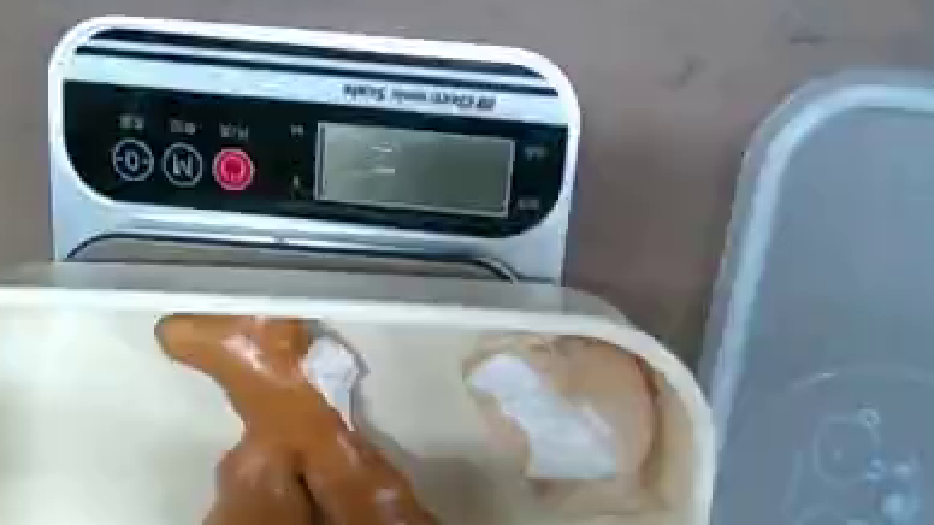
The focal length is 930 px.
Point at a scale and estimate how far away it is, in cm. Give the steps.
Position in the image: (213, 143)
Edges: (51, 136), (573, 160)
Span in the image = √((573 - 51)² + (160 - 136)²) = 523 px
Actual span ≈ 14.6 cm
Depth = focal length × actual span / span in the image = 930 × 14.6 / 523 = 26.0 cm
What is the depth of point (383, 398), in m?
0.256
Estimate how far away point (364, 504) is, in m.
0.247
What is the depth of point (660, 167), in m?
0.273
